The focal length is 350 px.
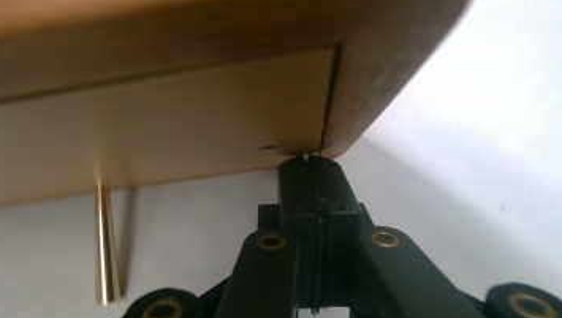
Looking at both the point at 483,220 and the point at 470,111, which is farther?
the point at 470,111

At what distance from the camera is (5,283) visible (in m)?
0.130

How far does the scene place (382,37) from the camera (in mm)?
45

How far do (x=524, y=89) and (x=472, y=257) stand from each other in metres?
0.077

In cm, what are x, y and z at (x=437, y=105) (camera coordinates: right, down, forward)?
(6.5, -2.2, 14.4)

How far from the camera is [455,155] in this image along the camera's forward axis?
13.2 centimetres

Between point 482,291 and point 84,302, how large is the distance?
0.136m

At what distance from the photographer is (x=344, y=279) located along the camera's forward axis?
0.077 meters

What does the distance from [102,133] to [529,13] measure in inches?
7.51

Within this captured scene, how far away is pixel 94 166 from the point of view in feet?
0.343

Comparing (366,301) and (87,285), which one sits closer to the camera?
(366,301)

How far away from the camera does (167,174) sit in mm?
120

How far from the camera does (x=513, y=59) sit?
0.151 metres

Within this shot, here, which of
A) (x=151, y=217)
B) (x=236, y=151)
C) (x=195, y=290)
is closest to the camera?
(x=236, y=151)

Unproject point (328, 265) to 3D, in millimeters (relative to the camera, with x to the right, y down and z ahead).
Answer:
(11, 24, 76)

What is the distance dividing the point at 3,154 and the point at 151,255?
2.80 inches

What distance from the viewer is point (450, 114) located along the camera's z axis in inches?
5.56

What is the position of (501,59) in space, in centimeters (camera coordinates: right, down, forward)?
(9.7, -4.4, 15.1)

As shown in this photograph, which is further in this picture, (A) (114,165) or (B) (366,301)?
(A) (114,165)

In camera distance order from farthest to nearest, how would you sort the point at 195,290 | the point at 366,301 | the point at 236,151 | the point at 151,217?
the point at 151,217
the point at 195,290
the point at 236,151
the point at 366,301

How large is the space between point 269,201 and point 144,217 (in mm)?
51

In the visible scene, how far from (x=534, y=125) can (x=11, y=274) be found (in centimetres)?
21.2

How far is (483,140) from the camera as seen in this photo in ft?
0.439
